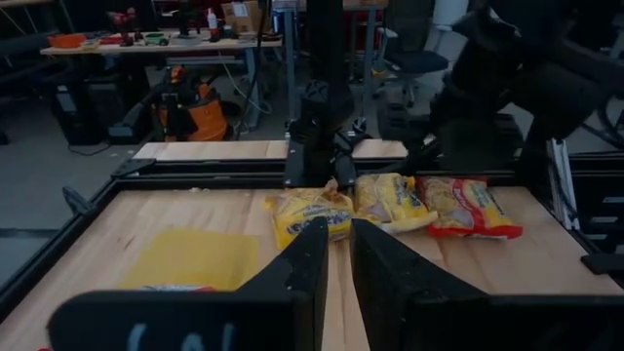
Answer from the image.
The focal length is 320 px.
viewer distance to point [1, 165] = 2364 mm
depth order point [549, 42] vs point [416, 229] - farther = point [416, 229]
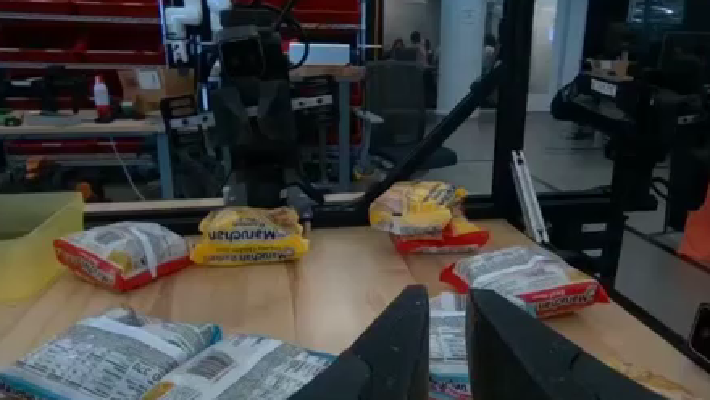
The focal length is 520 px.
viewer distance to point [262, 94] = 574 mm
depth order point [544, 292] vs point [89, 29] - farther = point [89, 29]
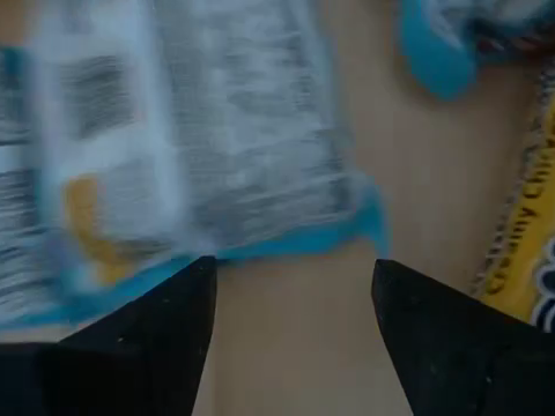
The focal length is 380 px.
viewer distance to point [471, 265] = 132 mm
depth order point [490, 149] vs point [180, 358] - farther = point [490, 149]
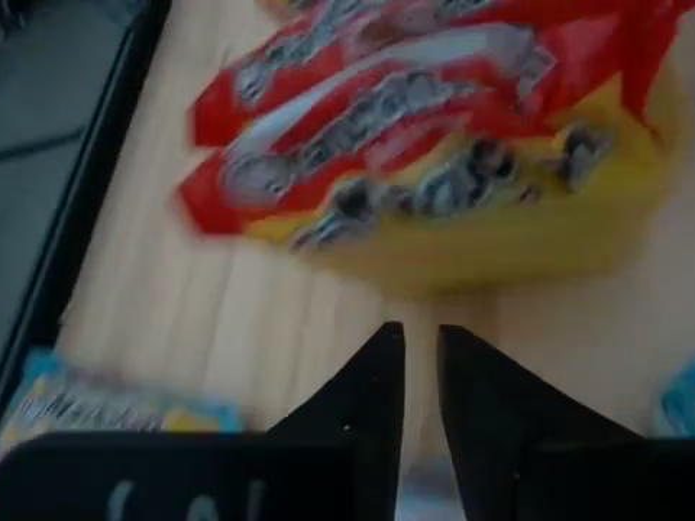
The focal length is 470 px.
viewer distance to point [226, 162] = 108 mm
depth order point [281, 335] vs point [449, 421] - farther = point [281, 335]
